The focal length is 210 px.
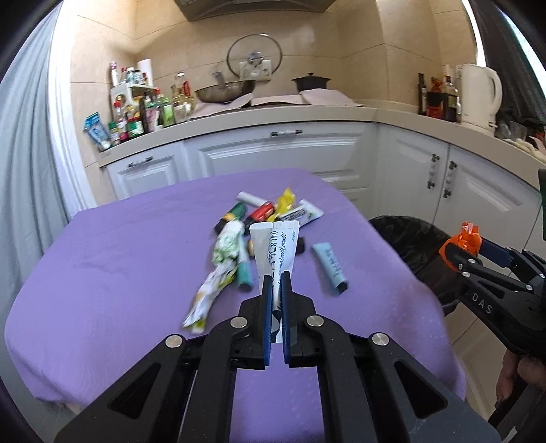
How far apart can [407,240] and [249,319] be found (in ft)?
1.580

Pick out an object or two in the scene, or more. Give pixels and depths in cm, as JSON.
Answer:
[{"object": "purple tablecloth", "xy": [119, 273], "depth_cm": 24.6}, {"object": "white milk-powder sachet", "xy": [275, 252], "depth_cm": 13.0}, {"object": "pale blue tube", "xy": [329, 268], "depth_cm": 21.9}, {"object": "teal tube", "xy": [245, 273], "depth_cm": 21.1}, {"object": "green-and-white floral wrapper", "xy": [218, 273], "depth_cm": 21.9}]

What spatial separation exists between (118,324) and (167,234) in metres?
0.185

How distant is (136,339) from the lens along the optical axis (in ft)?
0.523

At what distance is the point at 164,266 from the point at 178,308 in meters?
0.084

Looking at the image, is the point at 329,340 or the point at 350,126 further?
the point at 350,126

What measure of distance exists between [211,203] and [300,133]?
1.610 feet

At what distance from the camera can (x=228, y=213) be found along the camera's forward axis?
1.059 ft

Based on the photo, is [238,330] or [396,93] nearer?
[238,330]

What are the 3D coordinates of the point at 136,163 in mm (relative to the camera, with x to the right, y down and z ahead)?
(-556, -264, 671)

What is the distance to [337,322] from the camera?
0.567 feet

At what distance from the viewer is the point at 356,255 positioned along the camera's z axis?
0.803ft

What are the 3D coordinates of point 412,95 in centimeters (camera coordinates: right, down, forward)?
(67.9, -66.5, 71.0)

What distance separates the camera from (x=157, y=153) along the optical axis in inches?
26.71

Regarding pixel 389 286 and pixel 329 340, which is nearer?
pixel 329 340

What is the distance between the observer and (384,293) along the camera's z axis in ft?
0.621

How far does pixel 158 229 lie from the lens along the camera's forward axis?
0.344 metres

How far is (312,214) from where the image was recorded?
31.6 centimetres
